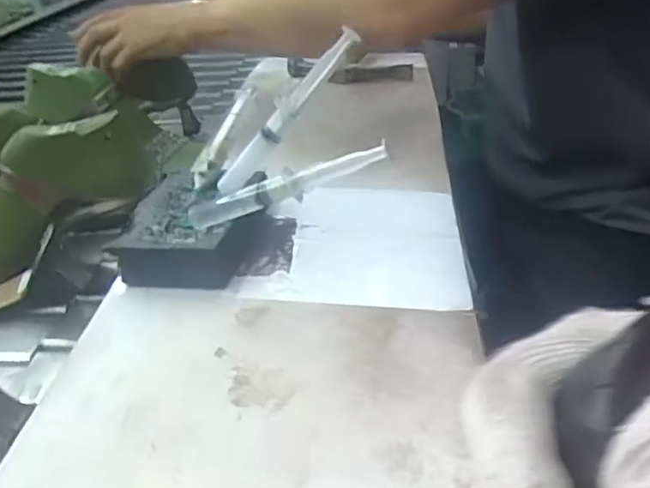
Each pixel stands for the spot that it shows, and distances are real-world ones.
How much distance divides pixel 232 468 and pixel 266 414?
1.45 inches

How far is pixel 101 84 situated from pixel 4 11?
1068 mm

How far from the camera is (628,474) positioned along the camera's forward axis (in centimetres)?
13.7

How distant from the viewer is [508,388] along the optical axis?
0.577ft

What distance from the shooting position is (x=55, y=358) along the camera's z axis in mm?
479

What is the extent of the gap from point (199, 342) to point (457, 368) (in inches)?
6.11

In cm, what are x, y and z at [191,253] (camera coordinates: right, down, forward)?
(-8.9, 0.6, 42.7)

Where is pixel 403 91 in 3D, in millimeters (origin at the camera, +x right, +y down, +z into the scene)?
(96, -186, 781)

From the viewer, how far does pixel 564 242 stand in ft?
2.753

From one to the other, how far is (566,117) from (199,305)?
52.0cm

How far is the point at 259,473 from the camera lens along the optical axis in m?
0.304

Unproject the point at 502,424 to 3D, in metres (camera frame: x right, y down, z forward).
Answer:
(0.047, 0.048, 0.170)

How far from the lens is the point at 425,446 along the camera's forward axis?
0.312 meters

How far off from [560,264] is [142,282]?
0.596 meters

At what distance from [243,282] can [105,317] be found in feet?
0.308

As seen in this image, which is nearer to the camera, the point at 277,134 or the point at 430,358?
the point at 430,358

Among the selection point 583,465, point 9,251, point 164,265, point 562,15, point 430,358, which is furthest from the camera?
point 562,15

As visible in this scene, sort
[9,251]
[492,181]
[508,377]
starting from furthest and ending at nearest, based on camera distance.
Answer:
1. [492,181]
2. [9,251]
3. [508,377]

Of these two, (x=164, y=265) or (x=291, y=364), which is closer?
(x=291, y=364)

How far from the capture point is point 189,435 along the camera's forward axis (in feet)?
1.083

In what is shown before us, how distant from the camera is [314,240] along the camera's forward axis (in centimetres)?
49.5

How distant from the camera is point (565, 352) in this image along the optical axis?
0.621ft

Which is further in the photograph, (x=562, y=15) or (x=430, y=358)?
(x=562, y=15)
